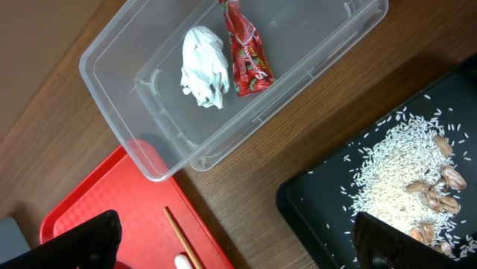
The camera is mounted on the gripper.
Question: Should the hand be moved left or right to match up with the white tissue @ (206, 64)?
Answer: left

Question: Give the along-axis distance from the fingertip plane to the white tissue @ (206, 64). Use centimeters. Roughly is fine. Just the number.
Answer: 25

Question: Calculate the end-effector-frame translation, excluding approach, that aligns the gripper with the red wrapper. Use centimeters. Roughly is fine. Just the number. Count right and down as positive.
Answer: 2, -1

Question: How far ahead of your fingertips is the black tray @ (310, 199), counting only the way the gripper faces (centimeters)? Roughly is fine. Just the number.
Answer: 17

Question: Let me know the depth of the red wrapper. Use centimeters. Roughly is fine. Just the number.
Answer: 30

